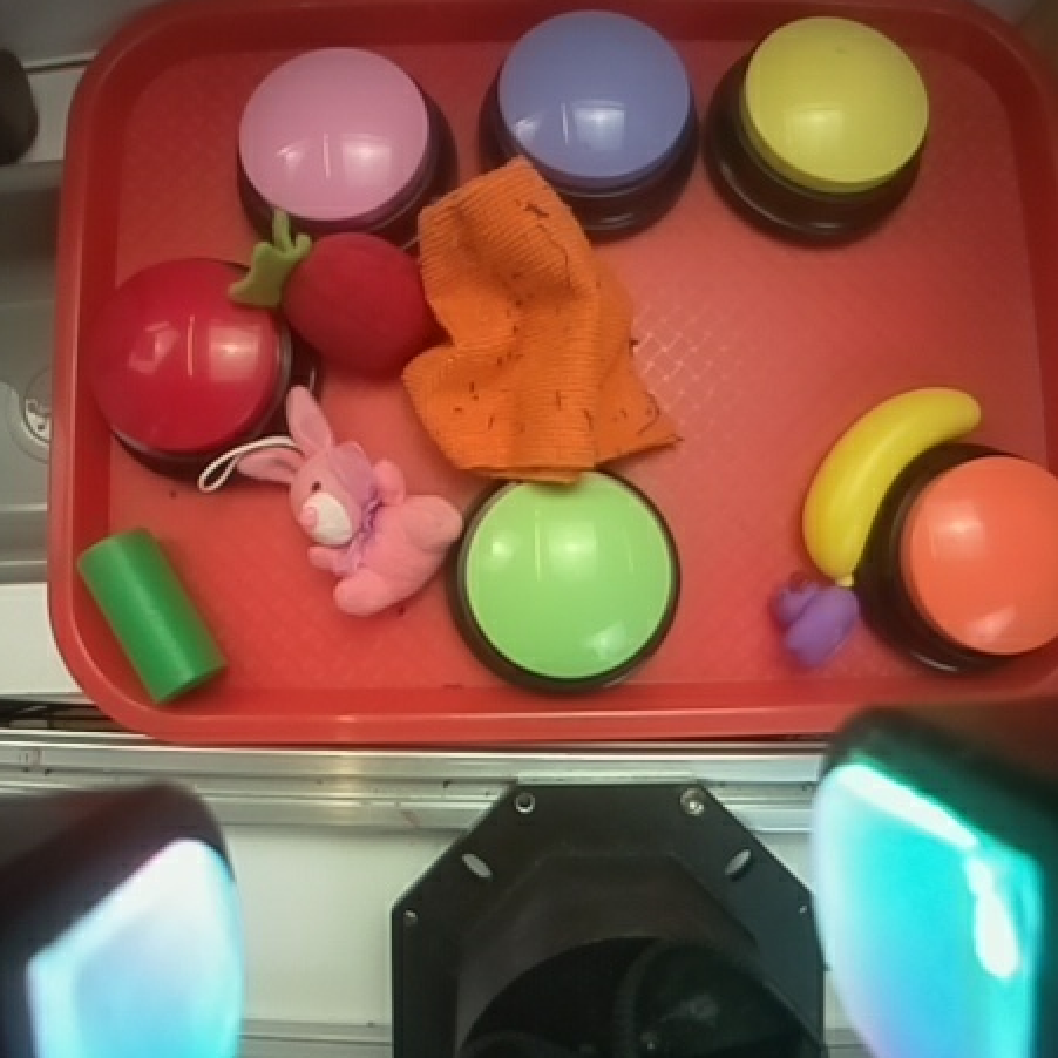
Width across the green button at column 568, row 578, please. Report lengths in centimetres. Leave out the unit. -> 7.9
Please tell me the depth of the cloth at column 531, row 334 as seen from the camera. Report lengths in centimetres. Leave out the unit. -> 25.4
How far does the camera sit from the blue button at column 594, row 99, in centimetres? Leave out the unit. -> 26.8
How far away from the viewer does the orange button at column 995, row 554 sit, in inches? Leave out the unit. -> 10.2
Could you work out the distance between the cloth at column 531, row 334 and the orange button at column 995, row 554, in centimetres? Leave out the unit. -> 17.5
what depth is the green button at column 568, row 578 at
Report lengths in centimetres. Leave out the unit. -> 26.1
